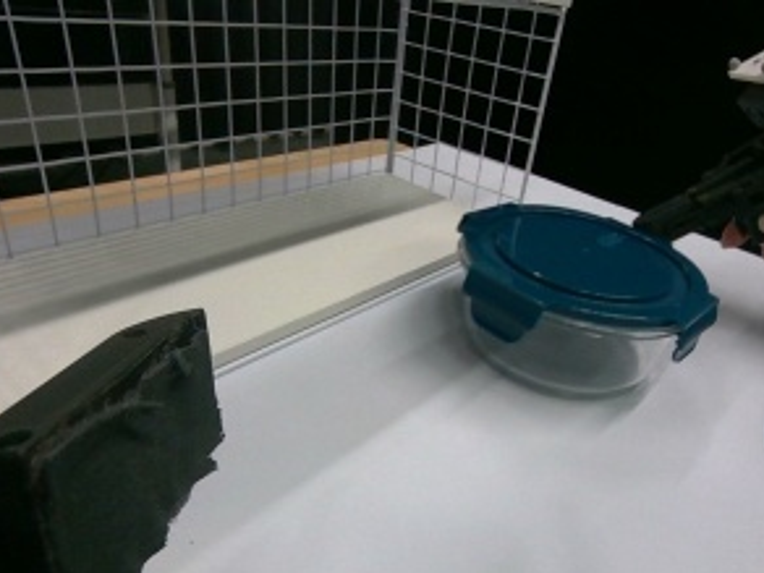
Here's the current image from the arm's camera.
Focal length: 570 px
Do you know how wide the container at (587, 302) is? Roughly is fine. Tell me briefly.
Maybe 0.14m.
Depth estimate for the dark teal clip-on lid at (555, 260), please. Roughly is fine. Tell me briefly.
I'd estimate 0.33m.
